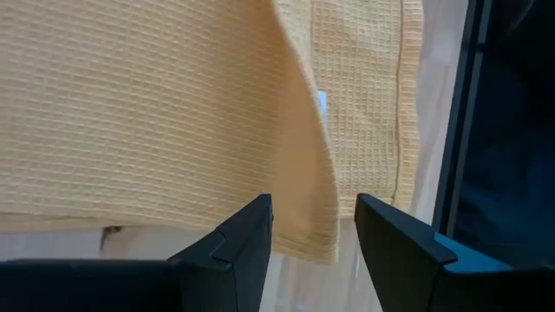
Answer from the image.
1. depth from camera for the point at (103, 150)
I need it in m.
approximately 0.123 meters
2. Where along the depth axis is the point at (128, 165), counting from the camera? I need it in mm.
approximately 126 millimeters
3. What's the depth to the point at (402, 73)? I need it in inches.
approximately 6.5 inches
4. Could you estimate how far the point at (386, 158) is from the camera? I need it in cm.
approximately 16.6 centimeters
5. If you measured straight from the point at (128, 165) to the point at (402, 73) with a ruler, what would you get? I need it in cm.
approximately 15.7 centimeters
